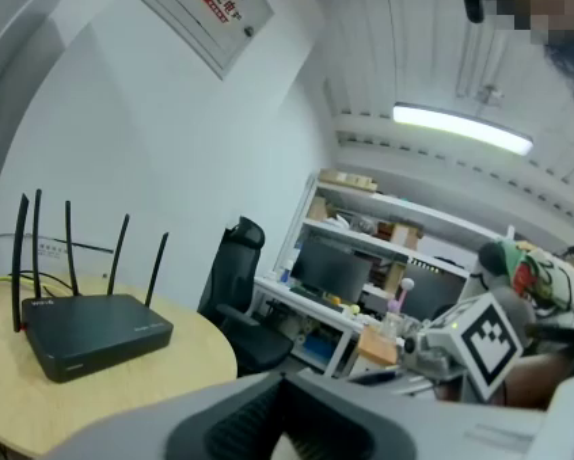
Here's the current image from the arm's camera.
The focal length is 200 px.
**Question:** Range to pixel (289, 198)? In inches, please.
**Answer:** 75.0 in

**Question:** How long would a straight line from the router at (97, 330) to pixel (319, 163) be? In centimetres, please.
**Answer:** 231.8 cm

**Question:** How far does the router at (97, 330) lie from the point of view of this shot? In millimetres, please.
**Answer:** 215 mm

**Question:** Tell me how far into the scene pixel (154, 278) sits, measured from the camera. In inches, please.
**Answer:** 15.9 in

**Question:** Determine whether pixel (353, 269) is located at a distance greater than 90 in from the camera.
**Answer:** No

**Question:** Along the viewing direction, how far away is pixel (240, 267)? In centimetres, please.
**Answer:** 126.7 cm

